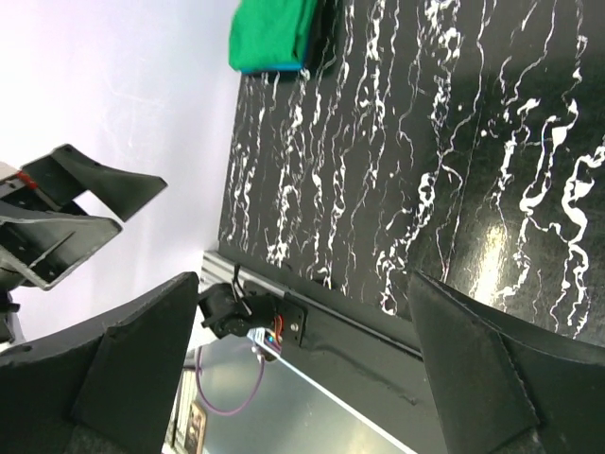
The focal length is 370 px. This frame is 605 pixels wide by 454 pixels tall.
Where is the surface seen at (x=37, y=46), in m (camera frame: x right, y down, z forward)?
(-0.481, -0.329, 0.655)

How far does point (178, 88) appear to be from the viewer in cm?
82.2

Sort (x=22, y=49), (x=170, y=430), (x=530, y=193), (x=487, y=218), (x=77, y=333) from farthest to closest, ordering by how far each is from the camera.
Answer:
1. (x=170, y=430)
2. (x=22, y=49)
3. (x=487, y=218)
4. (x=530, y=193)
5. (x=77, y=333)

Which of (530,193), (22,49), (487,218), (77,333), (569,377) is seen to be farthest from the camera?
(22,49)

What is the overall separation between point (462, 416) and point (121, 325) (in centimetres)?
9.3

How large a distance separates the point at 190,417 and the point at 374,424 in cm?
61.4

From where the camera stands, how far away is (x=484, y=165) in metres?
0.441

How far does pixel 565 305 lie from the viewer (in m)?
0.373

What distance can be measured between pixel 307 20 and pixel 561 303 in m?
0.575

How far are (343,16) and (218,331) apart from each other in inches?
22.67

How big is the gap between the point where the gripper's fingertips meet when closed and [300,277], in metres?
0.533

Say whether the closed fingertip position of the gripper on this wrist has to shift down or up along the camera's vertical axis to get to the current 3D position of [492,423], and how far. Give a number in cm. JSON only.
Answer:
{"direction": "down", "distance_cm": 2.5}

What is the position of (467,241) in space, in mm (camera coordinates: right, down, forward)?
(197, 13, 452)

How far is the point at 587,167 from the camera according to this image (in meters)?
0.365

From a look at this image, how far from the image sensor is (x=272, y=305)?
0.702 m

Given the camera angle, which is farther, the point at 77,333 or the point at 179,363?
the point at 179,363

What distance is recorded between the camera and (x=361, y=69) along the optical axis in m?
0.592

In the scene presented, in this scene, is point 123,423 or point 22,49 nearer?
point 123,423

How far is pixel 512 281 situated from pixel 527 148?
0.148 m

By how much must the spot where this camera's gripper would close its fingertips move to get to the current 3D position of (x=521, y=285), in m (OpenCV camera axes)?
(0.239, 0.040, 0.255)

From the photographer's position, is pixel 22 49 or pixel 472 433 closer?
pixel 472 433

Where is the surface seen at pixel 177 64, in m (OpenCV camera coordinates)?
(-0.285, -0.367, 0.810)

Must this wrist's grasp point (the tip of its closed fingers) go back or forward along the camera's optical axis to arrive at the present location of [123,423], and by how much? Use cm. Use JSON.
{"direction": "back", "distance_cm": 6.0}

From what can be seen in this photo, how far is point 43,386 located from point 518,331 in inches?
3.84

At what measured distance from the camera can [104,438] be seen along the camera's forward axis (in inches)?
3.21

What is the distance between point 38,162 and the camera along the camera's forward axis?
1.148ft

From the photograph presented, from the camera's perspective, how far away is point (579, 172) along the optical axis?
370mm
